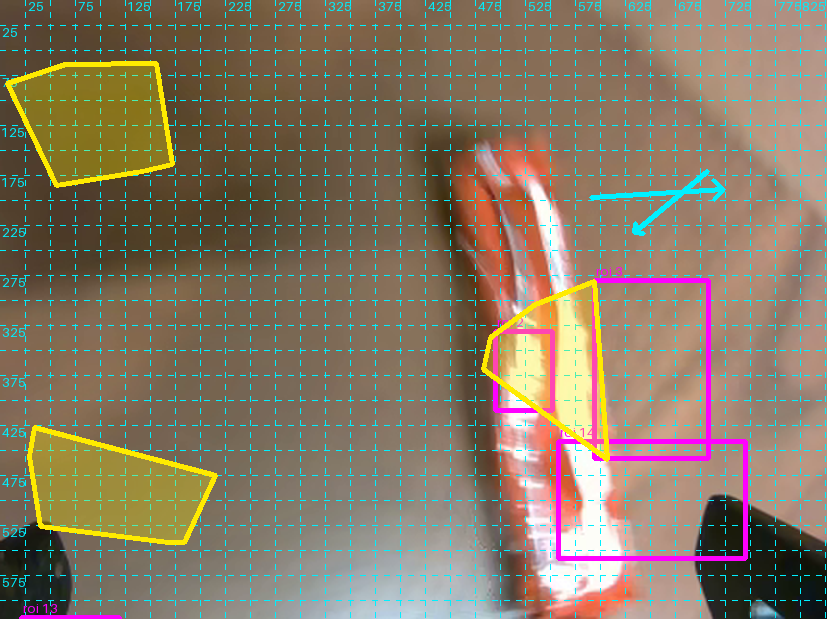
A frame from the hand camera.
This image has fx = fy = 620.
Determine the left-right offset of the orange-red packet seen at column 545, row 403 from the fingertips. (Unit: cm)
right 6.2

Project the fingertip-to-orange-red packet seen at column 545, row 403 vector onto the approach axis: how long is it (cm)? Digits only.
11.7

